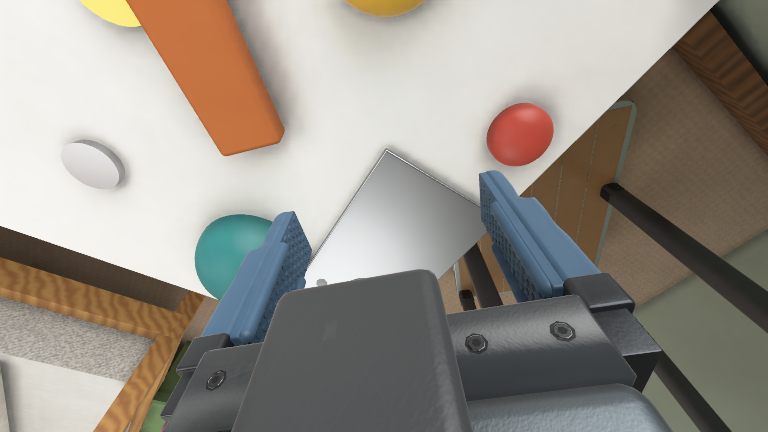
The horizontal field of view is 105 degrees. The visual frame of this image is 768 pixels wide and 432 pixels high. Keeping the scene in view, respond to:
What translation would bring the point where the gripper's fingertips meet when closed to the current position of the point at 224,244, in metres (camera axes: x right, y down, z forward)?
(-0.152, 0.028, 0.121)

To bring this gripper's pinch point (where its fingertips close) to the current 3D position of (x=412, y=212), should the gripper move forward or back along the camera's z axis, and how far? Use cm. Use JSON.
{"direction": "forward", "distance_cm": 13.7}

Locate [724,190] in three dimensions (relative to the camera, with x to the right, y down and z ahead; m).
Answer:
(1.354, -0.101, 1.185)

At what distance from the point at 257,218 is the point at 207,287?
0.081 metres

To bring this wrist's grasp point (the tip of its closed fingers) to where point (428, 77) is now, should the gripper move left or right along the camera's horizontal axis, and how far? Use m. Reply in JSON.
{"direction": "right", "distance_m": 0.032}

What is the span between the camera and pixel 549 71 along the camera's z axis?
0.756 feet

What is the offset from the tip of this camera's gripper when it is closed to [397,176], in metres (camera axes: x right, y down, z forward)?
(0.010, -0.035, 0.114)

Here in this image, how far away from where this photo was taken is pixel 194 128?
25.0cm

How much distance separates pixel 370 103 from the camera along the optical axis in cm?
24.2

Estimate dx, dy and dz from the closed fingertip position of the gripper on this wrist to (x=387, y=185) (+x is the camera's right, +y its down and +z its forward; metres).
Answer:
(0.001, -0.028, 0.119)

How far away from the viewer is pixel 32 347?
94.9 cm

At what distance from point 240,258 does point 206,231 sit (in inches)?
2.03

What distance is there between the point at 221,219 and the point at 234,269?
56 mm

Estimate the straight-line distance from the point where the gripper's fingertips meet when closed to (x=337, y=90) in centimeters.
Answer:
13.1

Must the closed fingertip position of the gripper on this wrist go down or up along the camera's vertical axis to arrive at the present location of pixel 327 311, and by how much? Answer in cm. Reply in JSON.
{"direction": "down", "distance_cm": 1.7}

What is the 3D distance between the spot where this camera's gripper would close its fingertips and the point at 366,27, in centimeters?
14.5

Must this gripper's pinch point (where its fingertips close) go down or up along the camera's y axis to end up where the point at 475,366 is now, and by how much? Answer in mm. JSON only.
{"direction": "down", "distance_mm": 31}

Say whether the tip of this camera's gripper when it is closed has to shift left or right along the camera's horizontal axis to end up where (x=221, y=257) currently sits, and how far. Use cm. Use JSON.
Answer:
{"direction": "left", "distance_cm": 15.3}

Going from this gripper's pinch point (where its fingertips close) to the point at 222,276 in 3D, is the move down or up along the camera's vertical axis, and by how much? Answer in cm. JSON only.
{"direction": "down", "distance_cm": 5.7}

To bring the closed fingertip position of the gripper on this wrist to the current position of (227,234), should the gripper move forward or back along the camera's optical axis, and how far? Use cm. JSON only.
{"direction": "forward", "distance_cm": 12.4}
